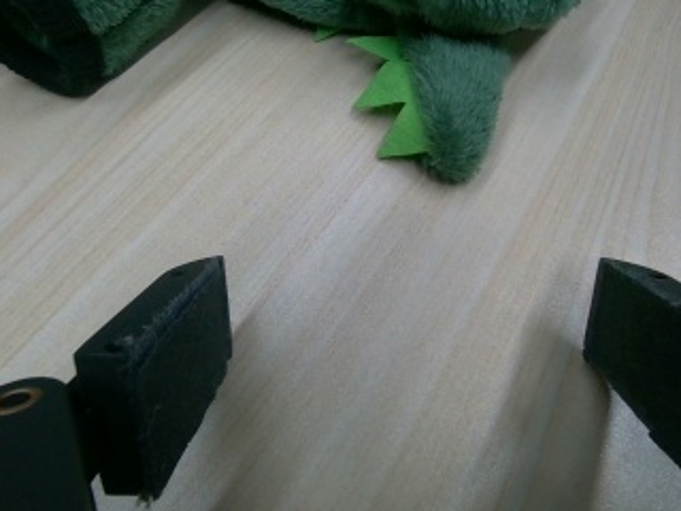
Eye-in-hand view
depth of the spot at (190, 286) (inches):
3.0
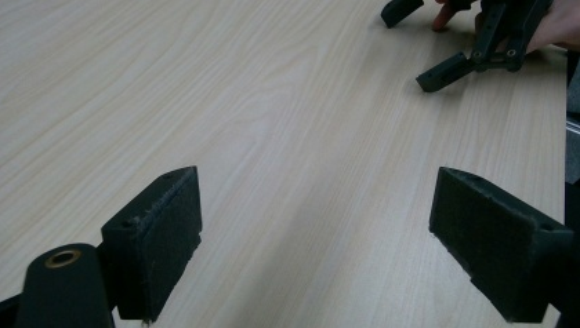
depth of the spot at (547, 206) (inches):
8.8
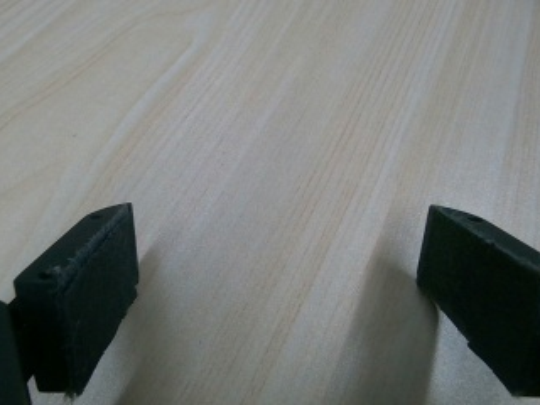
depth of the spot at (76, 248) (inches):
2.6
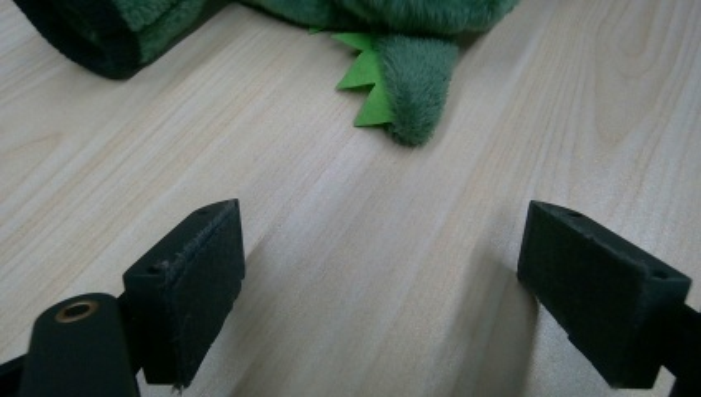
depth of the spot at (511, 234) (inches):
4.3
